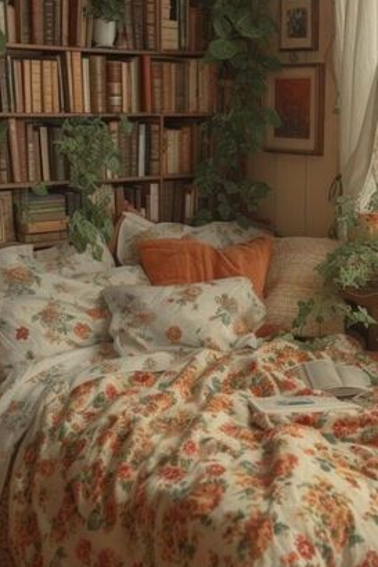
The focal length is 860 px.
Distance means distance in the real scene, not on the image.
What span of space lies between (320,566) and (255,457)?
0.41m

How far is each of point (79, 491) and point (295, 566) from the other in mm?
711

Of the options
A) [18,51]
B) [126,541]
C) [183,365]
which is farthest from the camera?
[18,51]

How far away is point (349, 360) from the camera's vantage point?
10.0 ft

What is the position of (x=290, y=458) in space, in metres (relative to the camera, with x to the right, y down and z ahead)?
(0.26, 0.44, 2.21)

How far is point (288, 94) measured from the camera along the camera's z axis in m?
3.85

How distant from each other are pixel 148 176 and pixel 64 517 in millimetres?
1799

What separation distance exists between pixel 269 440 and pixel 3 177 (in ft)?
5.44

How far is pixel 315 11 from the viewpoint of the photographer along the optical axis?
367 cm

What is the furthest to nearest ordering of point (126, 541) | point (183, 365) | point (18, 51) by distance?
point (18, 51)
point (183, 365)
point (126, 541)

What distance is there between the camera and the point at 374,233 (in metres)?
3.22

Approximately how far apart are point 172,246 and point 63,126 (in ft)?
2.19

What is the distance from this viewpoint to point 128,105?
372 centimetres

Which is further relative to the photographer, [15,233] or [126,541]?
[15,233]

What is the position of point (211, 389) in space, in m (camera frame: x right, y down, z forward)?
(0.07, 0.34, 2.79)

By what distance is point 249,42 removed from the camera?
3.86 m

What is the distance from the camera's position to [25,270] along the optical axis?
3210 millimetres

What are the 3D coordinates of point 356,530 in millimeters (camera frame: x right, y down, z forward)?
(391, 574, 2034)

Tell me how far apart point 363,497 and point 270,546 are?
31cm

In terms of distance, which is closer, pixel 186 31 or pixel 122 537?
pixel 122 537

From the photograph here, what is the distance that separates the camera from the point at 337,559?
2.00 m

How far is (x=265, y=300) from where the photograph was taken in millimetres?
3451
